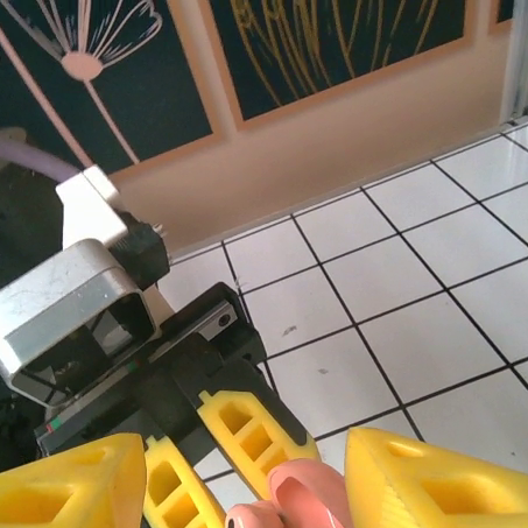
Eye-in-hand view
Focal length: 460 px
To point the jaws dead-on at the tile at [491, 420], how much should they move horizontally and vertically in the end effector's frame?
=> right 20.9cm, down 19.4cm
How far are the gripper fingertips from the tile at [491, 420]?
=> 35.9cm
